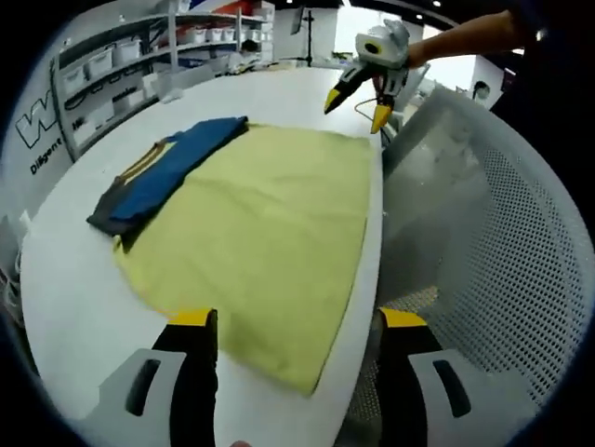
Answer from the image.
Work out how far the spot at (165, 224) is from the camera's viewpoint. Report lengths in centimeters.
18.8 centimetres

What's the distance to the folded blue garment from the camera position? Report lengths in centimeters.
24.8 centimetres

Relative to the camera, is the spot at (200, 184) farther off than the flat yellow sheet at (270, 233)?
yes

